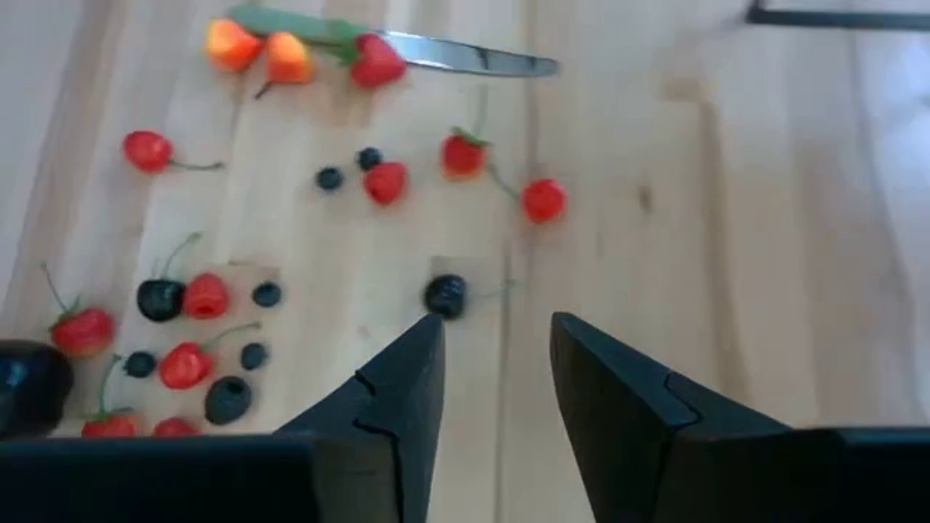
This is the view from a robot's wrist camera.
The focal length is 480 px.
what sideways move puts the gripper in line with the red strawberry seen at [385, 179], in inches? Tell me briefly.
2.2 in to the left or so.
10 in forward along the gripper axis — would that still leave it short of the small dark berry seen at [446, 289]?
no
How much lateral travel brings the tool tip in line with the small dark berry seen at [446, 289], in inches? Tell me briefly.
Something like 0.8 in to the left.
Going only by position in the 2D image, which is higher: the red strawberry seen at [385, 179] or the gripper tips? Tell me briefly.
In the 2D image, the red strawberry seen at [385, 179] appears higher than the gripper tips.
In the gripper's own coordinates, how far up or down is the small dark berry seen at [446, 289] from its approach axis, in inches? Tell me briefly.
Move the gripper 2.0 in down.
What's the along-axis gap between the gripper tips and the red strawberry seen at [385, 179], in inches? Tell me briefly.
6.9 in.
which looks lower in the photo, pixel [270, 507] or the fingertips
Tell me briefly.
Pixel [270, 507] is lower in the photo.
